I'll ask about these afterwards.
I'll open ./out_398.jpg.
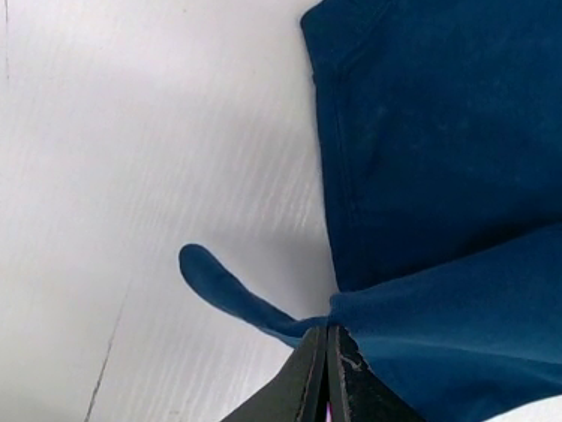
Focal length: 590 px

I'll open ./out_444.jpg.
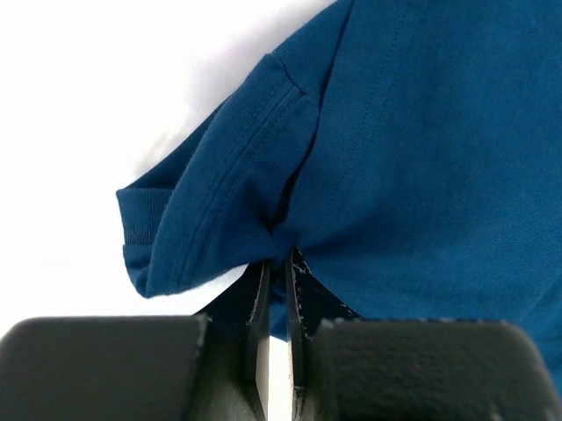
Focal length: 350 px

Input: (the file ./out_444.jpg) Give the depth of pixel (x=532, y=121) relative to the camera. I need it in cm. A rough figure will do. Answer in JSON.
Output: {"result_cm": 14}
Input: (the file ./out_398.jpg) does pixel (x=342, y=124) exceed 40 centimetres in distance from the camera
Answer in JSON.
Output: {"result": false}
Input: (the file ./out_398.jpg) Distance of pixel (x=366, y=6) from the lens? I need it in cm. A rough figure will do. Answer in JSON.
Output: {"result_cm": 27}
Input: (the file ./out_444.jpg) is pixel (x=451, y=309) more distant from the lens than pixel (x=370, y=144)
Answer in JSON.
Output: {"result": true}
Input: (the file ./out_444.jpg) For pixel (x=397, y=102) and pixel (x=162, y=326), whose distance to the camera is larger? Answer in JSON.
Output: {"result": "pixel (x=397, y=102)"}
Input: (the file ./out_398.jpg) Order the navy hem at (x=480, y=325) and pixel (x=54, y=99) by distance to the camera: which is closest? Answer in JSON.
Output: {"result": "navy hem at (x=480, y=325)"}
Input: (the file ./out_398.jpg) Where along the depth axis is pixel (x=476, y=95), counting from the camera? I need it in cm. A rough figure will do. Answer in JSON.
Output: {"result_cm": 26}
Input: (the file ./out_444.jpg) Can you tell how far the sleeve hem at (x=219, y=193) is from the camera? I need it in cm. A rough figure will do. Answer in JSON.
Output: {"result_cm": 13}
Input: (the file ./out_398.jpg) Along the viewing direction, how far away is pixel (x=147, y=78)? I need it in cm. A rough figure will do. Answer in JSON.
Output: {"result_cm": 28}
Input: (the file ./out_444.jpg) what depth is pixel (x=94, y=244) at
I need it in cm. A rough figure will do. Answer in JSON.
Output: {"result_cm": 15}
